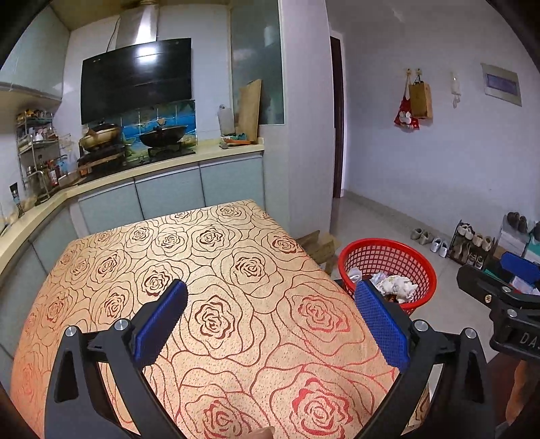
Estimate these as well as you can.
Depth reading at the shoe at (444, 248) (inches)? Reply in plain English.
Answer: In this image, the depth of the shoe at (444, 248) is roughly 50.5 inches.
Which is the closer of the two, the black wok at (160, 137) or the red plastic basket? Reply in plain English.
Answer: Of the black wok at (160, 137) and the red plastic basket, the lower depth value goes to the red plastic basket.
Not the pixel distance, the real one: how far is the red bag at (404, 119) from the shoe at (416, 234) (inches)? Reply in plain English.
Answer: Measured in 3D, the distance from the red bag at (404, 119) to the shoe at (416, 234) is 41.4 inches.
